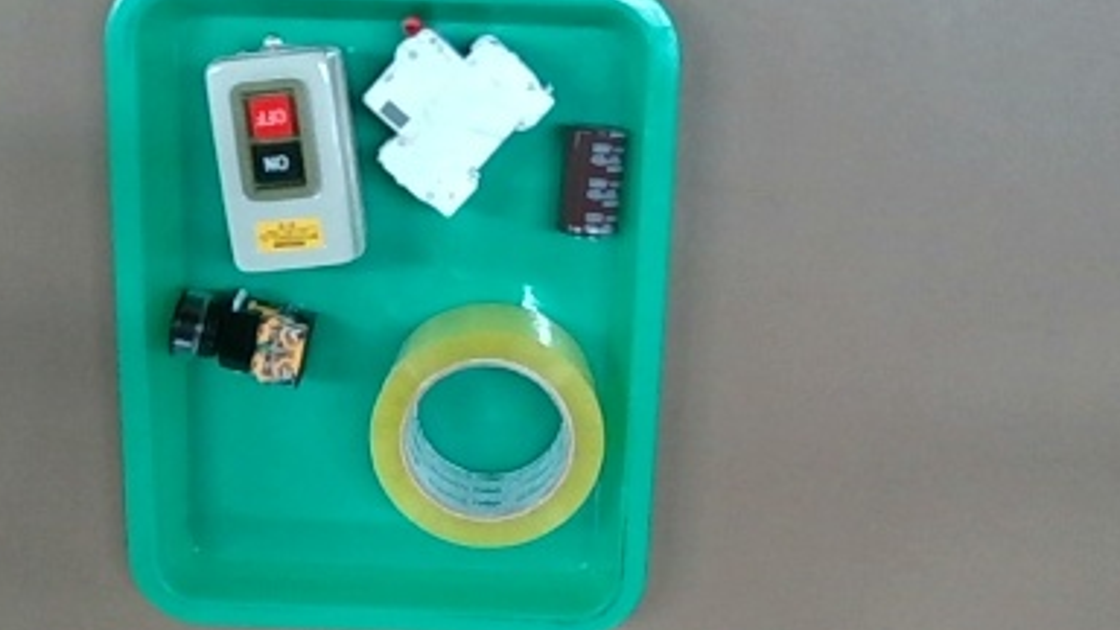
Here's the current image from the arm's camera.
> If the wrist turned the camera away from the green tray at <263, 517>, would it be turning right or left?
right
> Which of the green tray at <263, 517> or the yellow roll would a compact lightbox less easily hold for photographing?
the green tray
> Would a gripper entering from the left border of the photo reach the green tray at <263, 517> sooner than one entering from the right border?
yes
